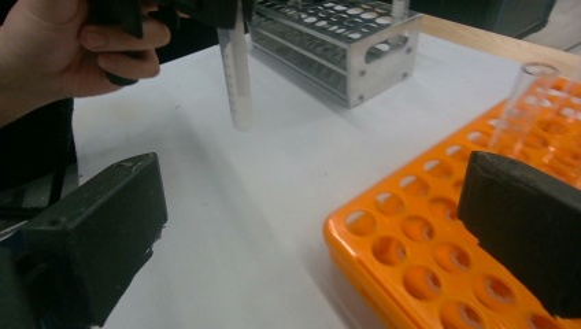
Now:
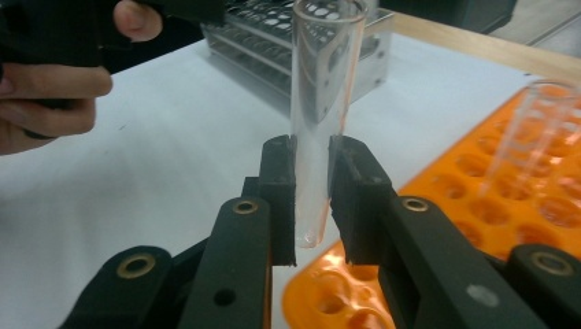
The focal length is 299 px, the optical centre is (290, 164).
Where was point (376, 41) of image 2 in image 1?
[405, 39]
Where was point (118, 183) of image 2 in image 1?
[177, 150]
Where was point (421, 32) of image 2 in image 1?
[447, 33]
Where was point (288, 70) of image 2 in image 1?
[326, 61]
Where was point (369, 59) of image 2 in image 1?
[398, 54]
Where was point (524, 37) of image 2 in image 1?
[558, 44]
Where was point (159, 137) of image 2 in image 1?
[210, 115]
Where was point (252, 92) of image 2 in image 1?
[290, 81]
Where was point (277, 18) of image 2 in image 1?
[317, 16]
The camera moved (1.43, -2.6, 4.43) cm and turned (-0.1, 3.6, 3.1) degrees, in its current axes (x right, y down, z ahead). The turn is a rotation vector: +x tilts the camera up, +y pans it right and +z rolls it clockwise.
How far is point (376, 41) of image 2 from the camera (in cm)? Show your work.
Match in image 1: (405, 39)
Lens distortion: small
Corrected for the turn = (405, 39) rotated by (0.1, -3.6, -3.1) degrees = (377, 36)
Parallax in y = 36 - 41 = -5 px, too small to triangulate
Depth ~ 28.7 cm
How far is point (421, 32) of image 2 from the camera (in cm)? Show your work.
Match in image 1: (447, 33)
Lens distortion: small
Corrected for the turn = (447, 33) rotated by (0.1, -3.6, -3.1) degrees = (417, 29)
Parallax in x = 417 - 421 = -4 px, too small to triangulate
Depth ~ 44.9 cm
